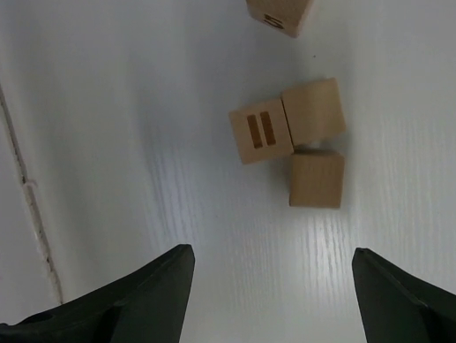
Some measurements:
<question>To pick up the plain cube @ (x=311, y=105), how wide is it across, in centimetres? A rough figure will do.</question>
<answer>3 cm</answer>
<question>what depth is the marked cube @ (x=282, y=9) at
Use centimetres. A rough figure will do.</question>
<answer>17 cm</answer>
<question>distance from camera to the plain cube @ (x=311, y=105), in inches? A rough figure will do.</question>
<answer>7 in</answer>
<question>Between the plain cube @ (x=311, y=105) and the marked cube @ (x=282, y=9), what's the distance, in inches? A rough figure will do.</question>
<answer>2 in</answer>
